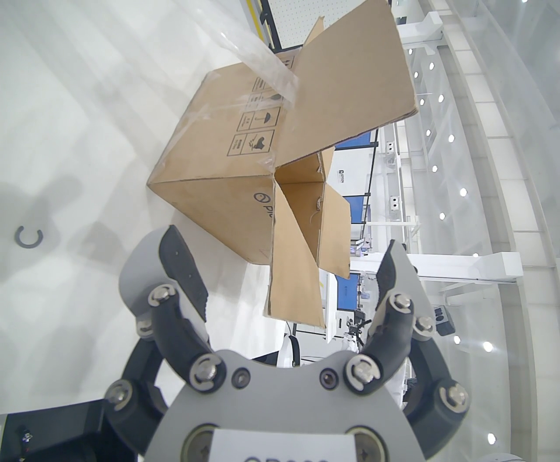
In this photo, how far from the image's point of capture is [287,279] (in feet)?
0.686

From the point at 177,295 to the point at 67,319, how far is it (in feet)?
0.592

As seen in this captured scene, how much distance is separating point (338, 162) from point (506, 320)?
17.106 feet

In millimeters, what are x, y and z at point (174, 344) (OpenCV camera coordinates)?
(-36, 37, 66)

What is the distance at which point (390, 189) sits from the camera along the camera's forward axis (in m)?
6.654

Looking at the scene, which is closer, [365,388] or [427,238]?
[365,388]

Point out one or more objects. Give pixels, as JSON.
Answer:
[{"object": "small dark C-shaped clip", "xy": [29, 236]}]

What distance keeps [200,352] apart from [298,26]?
8.590 feet

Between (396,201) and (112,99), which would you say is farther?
(396,201)

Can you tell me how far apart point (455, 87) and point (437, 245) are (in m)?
4.424

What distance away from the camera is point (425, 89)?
6212 millimetres

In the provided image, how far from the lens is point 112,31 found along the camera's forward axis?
0.193 metres

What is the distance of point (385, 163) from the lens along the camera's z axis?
664.9cm

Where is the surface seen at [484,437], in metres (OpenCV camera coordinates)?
(4.596, 4.797, 4.071)

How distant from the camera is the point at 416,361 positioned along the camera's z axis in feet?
0.251

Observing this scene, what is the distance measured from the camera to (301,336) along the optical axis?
2.987 meters

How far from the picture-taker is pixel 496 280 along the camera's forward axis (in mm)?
4552

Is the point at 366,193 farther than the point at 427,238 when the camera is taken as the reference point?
No
